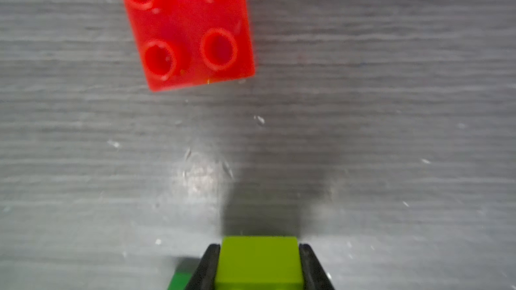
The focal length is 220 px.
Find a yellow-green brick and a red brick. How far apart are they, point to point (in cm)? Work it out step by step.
Yellow-green brick: at (259, 265), depth ≈ 7.9 cm
Red brick: at (185, 11), depth ≈ 5.8 cm
Gap across the image ≈ 7.7 cm
Depth gap = 7.9 − 5.8 = 2.1 cm
Distance = √(gap across the image² + depth gap²) = √(7.7² + 2.1²) = 8.0 cm
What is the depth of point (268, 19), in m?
0.076
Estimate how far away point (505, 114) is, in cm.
8.2
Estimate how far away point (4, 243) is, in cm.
11.4
